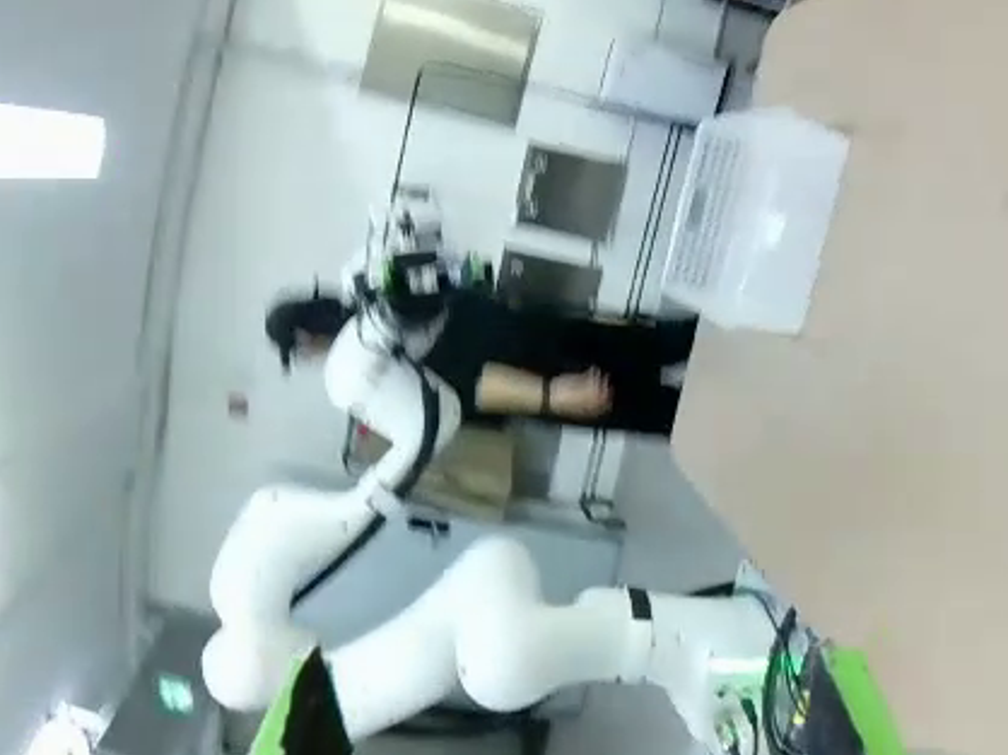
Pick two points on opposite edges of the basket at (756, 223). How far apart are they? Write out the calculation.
True size ≈ 20.4 cm
Edge pixels: (727, 325), (779, 109)
Size in the image = √((779 - 727)² + (325 - 109)²) = 222 px
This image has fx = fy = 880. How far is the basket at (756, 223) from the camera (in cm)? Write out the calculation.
Depth = focal length · true size / size in the image = 880 · 20.4 / 222 = 80.9 cm
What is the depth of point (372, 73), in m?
3.767
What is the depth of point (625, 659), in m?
0.986
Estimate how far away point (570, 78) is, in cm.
390.1
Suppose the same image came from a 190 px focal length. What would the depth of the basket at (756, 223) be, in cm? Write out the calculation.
Depth = focal length · true size / size in the image = 190 · 20.4 / 222 = 17.5 cm
